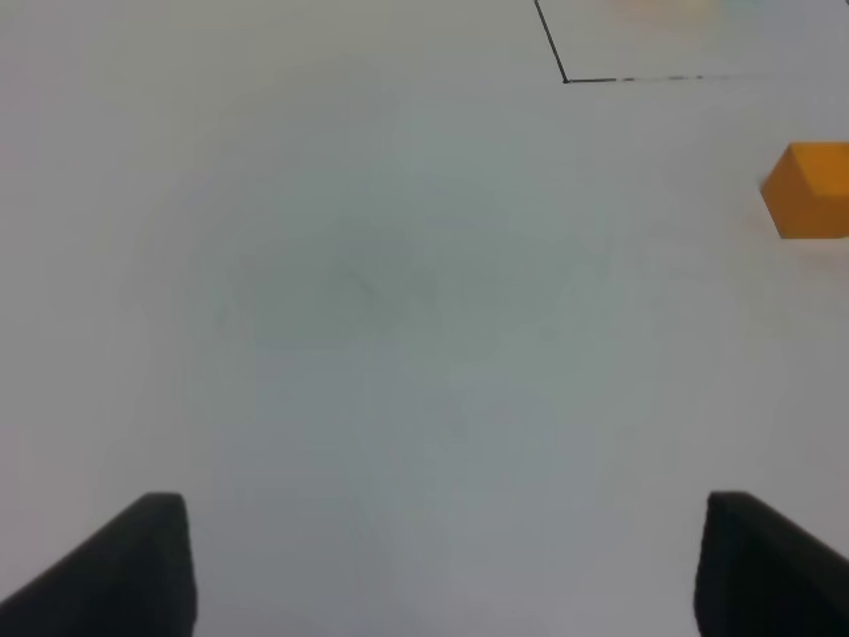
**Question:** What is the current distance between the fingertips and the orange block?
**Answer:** 38.1cm.

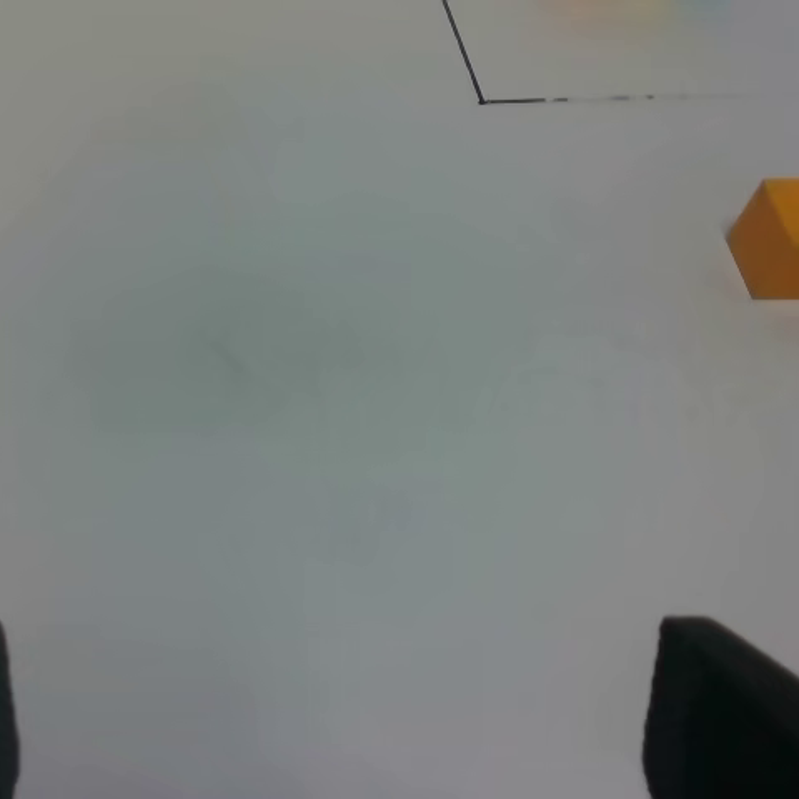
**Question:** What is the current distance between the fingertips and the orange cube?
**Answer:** 38.0cm.

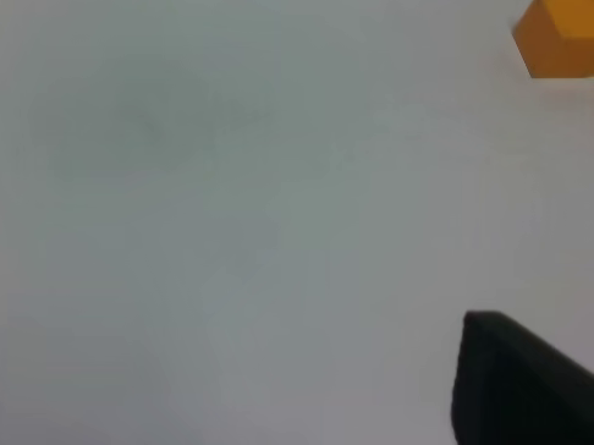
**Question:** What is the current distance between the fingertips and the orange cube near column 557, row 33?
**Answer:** 38.0cm.

